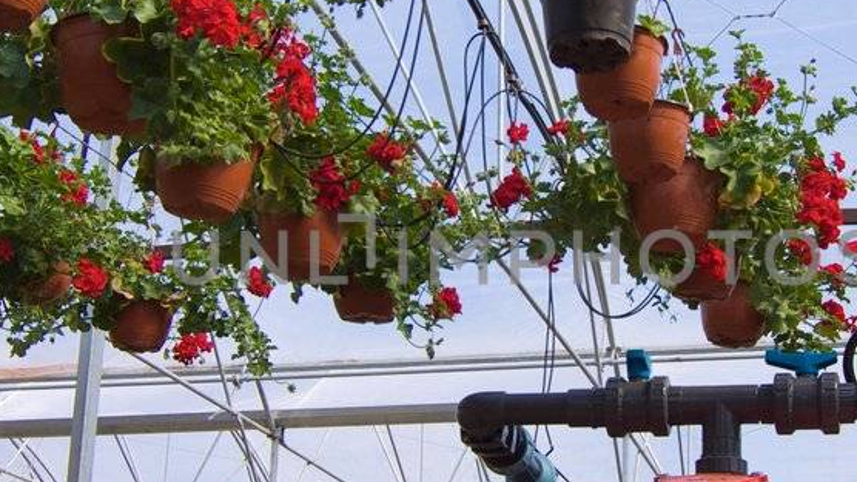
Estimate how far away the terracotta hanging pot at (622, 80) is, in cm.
519.9
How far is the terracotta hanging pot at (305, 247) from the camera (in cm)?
603.5
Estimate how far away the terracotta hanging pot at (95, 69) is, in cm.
491.8
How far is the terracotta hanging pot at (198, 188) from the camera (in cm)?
521.1
